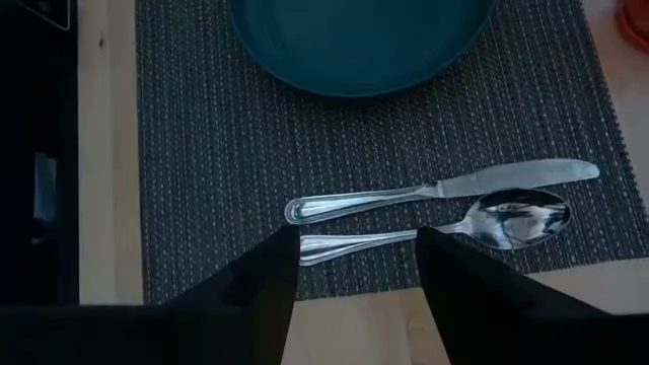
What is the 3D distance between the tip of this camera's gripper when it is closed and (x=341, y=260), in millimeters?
122

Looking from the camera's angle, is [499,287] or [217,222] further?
[217,222]

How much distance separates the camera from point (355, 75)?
0.804 feet

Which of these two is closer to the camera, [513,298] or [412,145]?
[513,298]

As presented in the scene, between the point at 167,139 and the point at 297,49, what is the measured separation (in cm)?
12.7

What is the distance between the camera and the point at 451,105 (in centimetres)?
24.6

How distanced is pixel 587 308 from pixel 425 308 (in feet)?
0.54

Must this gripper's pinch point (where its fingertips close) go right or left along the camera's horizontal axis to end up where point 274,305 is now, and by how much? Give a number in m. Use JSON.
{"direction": "left", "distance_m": 0.022}

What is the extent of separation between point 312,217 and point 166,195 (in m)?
0.12

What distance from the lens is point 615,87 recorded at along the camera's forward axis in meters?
0.24

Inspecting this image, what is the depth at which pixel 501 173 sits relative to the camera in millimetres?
224

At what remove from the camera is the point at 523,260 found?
0.701 feet

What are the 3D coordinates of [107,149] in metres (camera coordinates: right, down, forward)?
(-0.179, -0.028, 0.268)

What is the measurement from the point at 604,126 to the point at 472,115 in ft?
0.29

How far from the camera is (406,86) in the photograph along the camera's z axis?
0.717ft

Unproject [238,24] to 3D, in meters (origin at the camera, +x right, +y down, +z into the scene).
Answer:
(-0.068, -0.124, 0.255)

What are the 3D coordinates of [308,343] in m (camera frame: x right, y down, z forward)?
(-0.011, 0.105, 0.216)

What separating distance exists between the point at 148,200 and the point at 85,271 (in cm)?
7.0

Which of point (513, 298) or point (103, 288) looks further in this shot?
point (103, 288)

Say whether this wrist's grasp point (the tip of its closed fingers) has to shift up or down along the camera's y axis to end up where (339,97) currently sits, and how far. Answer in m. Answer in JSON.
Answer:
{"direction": "up", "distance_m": 0.077}

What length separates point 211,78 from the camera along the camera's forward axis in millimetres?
275

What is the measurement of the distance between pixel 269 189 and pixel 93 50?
215 mm

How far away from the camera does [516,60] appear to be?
0.25m

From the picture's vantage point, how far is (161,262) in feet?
0.79

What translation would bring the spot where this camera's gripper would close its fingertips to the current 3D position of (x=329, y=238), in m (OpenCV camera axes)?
(-0.008, 0.019, 0.117)
